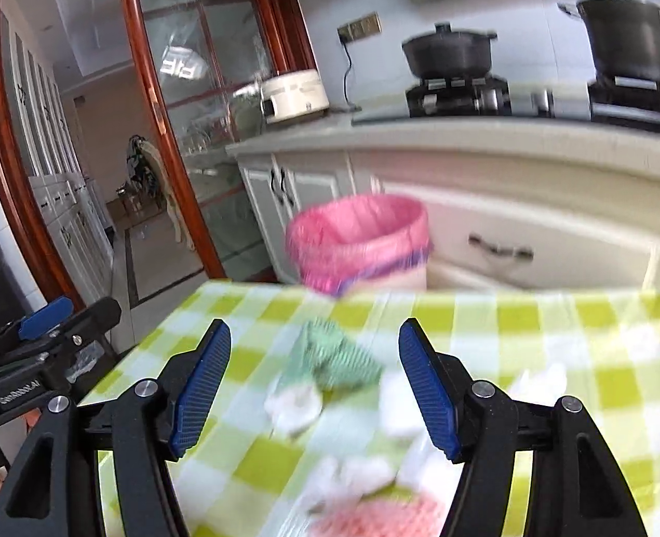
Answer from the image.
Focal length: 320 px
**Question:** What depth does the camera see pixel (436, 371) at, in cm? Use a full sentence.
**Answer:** Seen from the camera, pixel (436, 371) lies at a depth of 9.0 cm.

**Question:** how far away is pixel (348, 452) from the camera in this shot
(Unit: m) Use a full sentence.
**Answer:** The camera sees pixel (348, 452) at a depth of 0.260 m.

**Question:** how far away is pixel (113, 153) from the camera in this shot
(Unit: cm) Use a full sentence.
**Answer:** Measured from the camera, pixel (113, 153) is 415.5 cm away.

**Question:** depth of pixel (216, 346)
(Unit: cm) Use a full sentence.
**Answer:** The camera is separated from pixel (216, 346) by 9.9 cm.

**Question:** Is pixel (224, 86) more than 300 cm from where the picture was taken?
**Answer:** No

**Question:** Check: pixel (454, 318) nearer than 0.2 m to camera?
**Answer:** No

